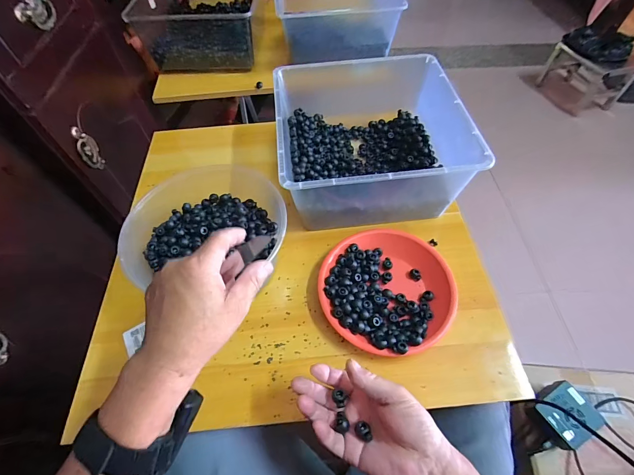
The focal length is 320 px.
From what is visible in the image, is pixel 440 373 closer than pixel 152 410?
No

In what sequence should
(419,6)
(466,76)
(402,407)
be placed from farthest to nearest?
1. (419,6)
2. (466,76)
3. (402,407)

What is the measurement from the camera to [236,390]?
0.427 meters

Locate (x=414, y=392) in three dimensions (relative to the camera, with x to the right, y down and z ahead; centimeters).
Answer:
(12.7, 20.2, 41.7)

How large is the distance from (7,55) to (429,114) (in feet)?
2.126

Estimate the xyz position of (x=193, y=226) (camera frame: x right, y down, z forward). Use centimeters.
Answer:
(-18.8, -1.6, 48.9)

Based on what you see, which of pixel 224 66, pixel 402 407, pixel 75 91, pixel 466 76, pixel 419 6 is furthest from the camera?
pixel 419 6

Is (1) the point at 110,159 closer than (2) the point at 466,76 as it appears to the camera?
Yes

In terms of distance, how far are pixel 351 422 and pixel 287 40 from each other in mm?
775

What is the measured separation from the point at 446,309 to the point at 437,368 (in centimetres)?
8.1

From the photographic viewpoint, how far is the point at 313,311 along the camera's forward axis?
48.0 centimetres

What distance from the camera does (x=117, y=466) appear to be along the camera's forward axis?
0.236 m

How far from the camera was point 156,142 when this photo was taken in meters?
0.670

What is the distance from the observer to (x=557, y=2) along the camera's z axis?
5.227 feet

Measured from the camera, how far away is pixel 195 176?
0.537m

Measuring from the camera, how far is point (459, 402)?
412 millimetres

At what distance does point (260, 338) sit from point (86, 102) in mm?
558

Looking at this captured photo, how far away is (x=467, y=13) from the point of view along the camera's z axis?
1.969m

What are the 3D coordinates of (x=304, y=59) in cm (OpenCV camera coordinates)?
(-2.9, -43.4, 77.9)

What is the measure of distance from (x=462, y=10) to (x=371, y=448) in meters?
2.464

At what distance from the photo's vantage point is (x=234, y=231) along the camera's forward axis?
1.083 ft

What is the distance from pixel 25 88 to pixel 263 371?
53.0 cm

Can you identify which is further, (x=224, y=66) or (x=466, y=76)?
(x=466, y=76)
